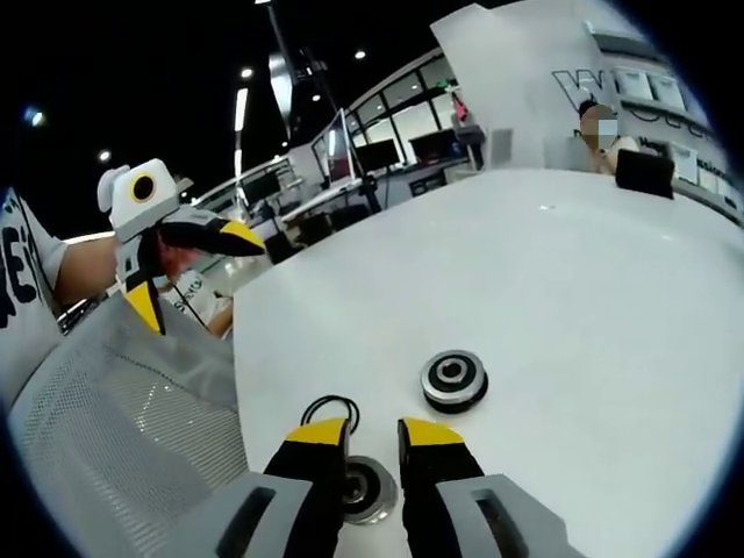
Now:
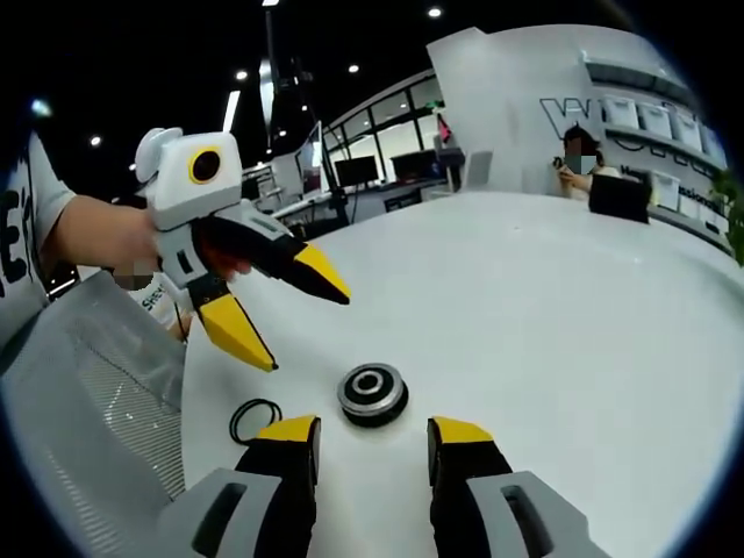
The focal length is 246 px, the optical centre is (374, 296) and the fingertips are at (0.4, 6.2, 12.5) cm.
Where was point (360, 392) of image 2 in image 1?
[445, 380]
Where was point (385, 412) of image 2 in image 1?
[468, 399]
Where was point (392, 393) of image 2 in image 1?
[475, 381]
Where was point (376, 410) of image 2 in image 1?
[459, 398]
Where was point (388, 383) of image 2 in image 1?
[472, 371]
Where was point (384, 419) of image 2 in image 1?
[465, 406]
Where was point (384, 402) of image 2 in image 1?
[467, 390]
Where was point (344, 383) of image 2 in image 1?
[427, 370]
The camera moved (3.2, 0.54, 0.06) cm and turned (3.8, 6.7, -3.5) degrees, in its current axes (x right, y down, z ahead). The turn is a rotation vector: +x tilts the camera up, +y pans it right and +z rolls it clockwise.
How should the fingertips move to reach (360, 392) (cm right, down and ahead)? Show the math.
Same point in image 1: (445, 380)
Lens distortion: too large to triangulate
Depth by eye ≈ 14.0 cm
Right of the camera ≈ -0.8 cm
Down from the camera ≈ 5.8 cm
Offset = (right, down, depth) − fingertips = (-0.8, 5.8, 14.0) − (0.4, 6.2, 12.5) = (-1.2, -0.4, 1.5) cm
Is that point where the fingertips would close? maybe
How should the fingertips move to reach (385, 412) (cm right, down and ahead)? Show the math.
Same point in image 1: (468, 399)
Lens distortion: too large to triangulate
Depth by eye ≈ 13.2 cm
Right of the camera ≈ 0.7 cm
Down from the camera ≈ 6.8 cm
Offset = (right, down, depth) − fingertips = (0.7, 6.8, 13.2) − (0.4, 6.2, 12.5) = (0.3, 0.6, 0.7) cm
Is that point where the fingertips would close? maybe
